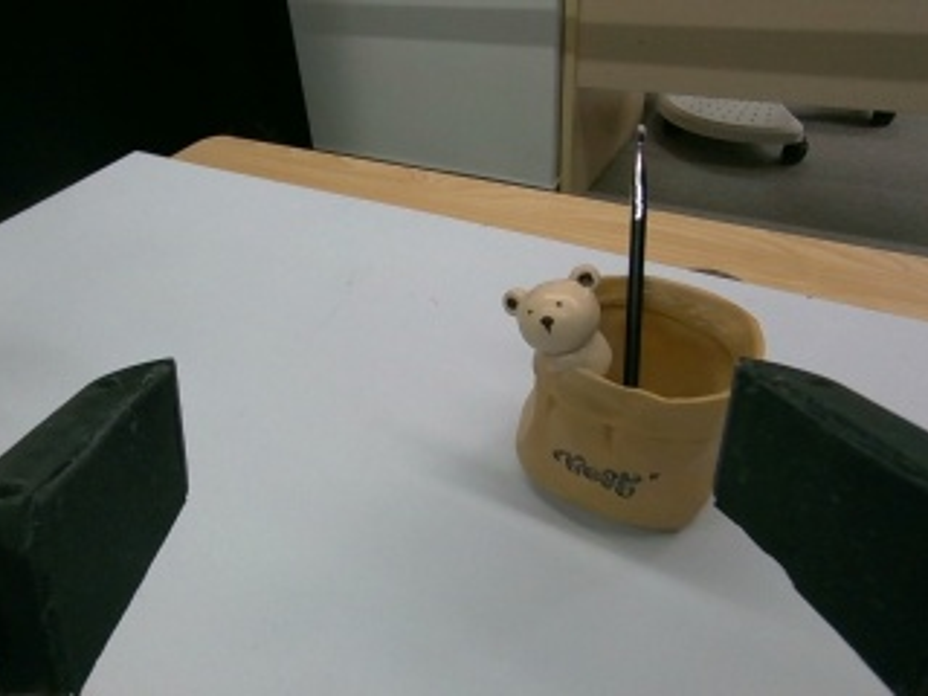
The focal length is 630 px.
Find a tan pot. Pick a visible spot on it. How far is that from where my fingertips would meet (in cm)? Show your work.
Where the fingertips would meet: at (442, 384), depth: about 11.2 cm
Tan pot: at (619, 445), depth: about 22.1 cm
Forward = object depth - fingertip depth = 22.1 - 11.2 = 10.9 cm
Right of the fingertips: about 7.1 cm
Down from the fingertips: about 2.8 cm
Distance = sqrt(forward^2 + right^2 + down^2) = sqrt(10.9^2 + 7.1^2 + 2.8^2) = 13.3 cm
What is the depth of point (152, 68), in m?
1.43
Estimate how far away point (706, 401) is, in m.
0.20
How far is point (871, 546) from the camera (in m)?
0.07
